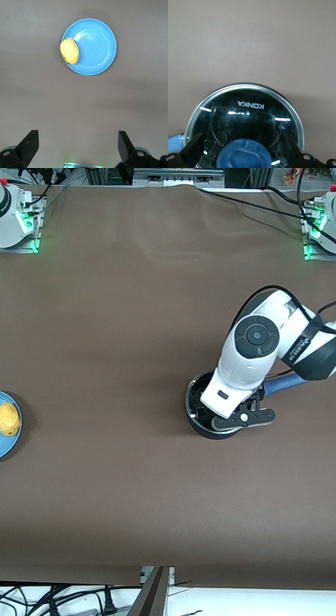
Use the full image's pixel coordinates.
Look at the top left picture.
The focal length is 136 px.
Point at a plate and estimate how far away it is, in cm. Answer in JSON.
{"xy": [96, 45], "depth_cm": 50.8}
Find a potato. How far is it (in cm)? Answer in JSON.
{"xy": [69, 51], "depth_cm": 45.4}
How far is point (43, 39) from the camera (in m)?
0.508
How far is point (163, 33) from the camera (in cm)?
49.3
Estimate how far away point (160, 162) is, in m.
0.097
